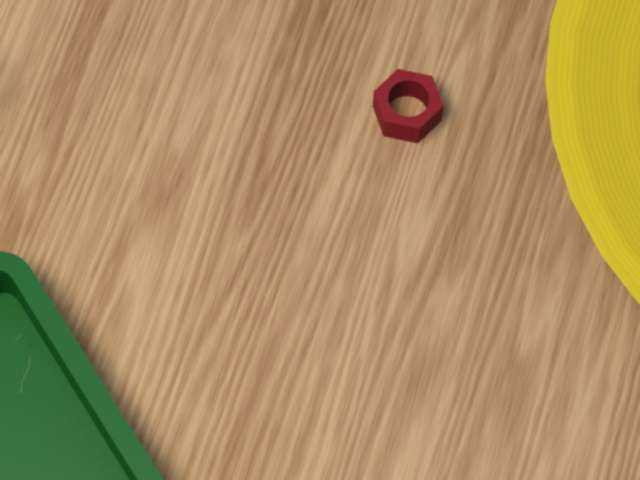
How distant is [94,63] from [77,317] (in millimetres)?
88

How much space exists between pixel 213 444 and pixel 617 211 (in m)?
0.139

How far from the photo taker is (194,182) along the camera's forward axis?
2.291ft

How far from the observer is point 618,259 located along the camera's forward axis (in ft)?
2.189

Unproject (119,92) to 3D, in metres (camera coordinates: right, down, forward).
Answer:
(-0.063, -0.046, 0.712)

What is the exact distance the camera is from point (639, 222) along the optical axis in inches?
26.68

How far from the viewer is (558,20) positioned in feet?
2.304

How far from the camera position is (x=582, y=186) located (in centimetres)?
67.8

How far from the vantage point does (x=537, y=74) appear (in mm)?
717

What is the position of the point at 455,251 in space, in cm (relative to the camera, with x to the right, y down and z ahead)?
(4.1, 0.4, 68.9)

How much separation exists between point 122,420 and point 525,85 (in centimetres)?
17.3

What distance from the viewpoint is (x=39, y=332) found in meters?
0.669

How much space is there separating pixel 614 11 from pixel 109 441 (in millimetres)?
210

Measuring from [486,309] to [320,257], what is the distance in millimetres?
53

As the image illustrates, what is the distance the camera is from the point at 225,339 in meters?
0.676

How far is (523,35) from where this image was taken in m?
0.723

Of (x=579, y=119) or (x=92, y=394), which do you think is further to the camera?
(x=579, y=119)

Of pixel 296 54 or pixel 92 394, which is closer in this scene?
pixel 92 394

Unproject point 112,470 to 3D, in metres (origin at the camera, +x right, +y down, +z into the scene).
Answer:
(-0.060, 0.067, 0.654)

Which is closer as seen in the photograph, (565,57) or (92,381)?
(92,381)

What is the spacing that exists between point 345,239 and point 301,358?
4.2 cm
